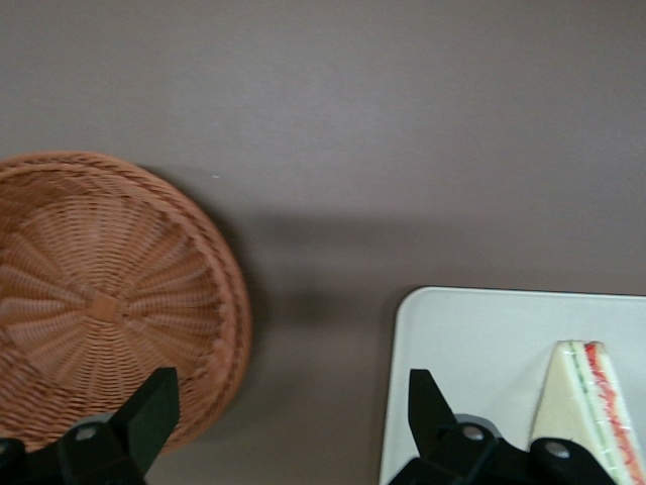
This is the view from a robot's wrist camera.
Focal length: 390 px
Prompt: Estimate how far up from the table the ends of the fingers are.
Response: approximately 9.1 inches

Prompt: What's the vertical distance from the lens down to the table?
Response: approximately 15.0 inches

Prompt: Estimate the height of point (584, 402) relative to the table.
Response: approximately 2.0 inches

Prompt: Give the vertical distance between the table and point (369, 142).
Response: approximately 0.0 inches

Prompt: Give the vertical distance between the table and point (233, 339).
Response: approximately 2.1 inches

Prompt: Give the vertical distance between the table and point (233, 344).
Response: approximately 2.1 inches

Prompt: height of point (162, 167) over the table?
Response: approximately 0.0 inches

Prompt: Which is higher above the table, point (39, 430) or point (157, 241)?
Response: point (39, 430)

